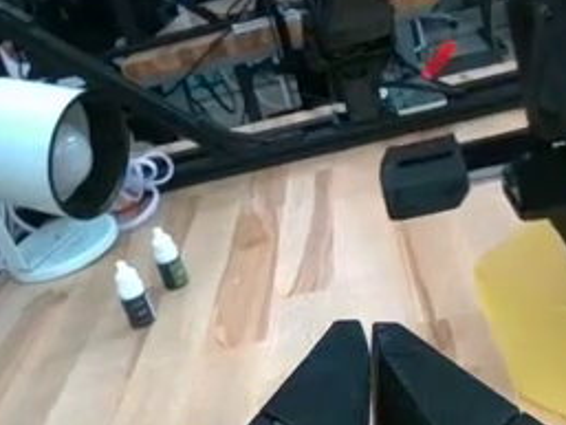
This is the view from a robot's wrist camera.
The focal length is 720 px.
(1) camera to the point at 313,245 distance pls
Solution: 55.2 centimetres
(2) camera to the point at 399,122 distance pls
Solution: 72.7 centimetres
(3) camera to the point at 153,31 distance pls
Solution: 193.2 centimetres
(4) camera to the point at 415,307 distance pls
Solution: 43.4 centimetres
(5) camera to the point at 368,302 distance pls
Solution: 45.4 centimetres
